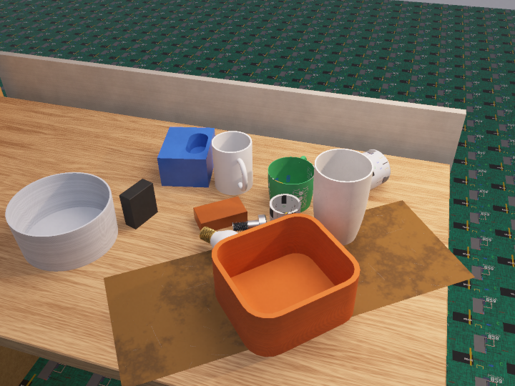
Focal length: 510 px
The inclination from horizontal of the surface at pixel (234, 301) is 89°.
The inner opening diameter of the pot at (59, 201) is 17 centimeters.
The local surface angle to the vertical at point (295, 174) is 4°.
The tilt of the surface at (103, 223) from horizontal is 88°.
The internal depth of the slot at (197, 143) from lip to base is 3 centimeters.
